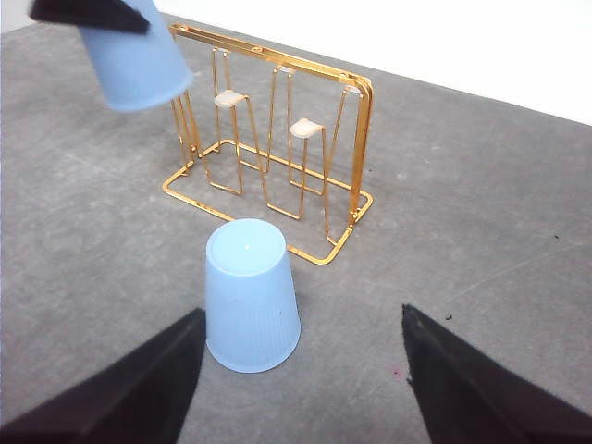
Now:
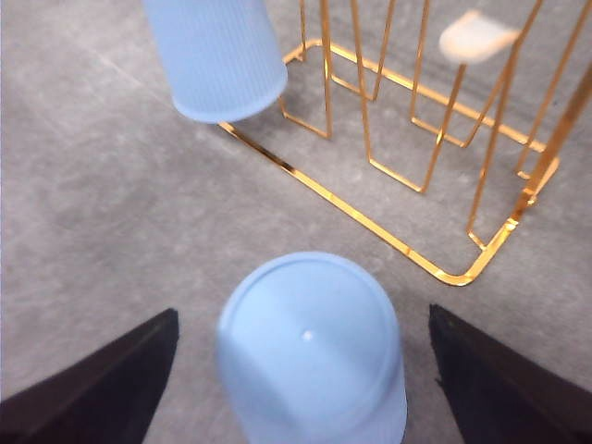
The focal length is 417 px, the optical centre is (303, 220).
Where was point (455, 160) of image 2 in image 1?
[317, 202]
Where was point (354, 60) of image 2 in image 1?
[253, 151]
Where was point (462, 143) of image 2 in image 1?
[319, 193]
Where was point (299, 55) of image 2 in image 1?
[215, 148]
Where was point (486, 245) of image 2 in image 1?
[336, 242]
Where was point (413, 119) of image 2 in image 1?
[291, 182]
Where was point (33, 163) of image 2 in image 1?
[25, 224]
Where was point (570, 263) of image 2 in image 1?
[380, 247]
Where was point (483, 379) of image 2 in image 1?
on the gripper
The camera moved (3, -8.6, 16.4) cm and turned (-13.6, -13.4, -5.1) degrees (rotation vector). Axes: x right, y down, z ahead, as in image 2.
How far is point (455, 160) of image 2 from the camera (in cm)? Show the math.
Same point in image 1: (317, 202)
Lens distortion: small
With the camera's turn undone = (317, 202) rotated by (13.6, 13.4, 5.1) degrees = (427, 103)
Parallax in y = 103 - 160 = -57 px
Pixels from centre = 103 - 220 = -117 px
Depth = (focal length * move down - pixels from centre * move ahead) / parallax = (417 * (-8.6) - (-117) * 16.4) / (-57) = (-3586.2 - (-1918.8)) / (-57) = -1667.4 / (-57) = 29.3 cm
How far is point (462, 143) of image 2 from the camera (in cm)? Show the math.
Same point in image 1: (319, 193)
Lens distortion: small
With the camera's turn undone = (319, 193) rotated by (13.6, 13.4, 5.1) degrees = (430, 93)
Parallax in y = 93 - 143 = -50 px
Pixels from centre = 93 - 220 = -127 px
Depth = (focal length * move down - pixels from centre * move ahead) / parallax = (417 * (-8.6) - (-127) * 16.4) / (-50) = (-3586.2 - (-2082.8)) / (-50) = -1503.4 / (-50) = 30.1 cm
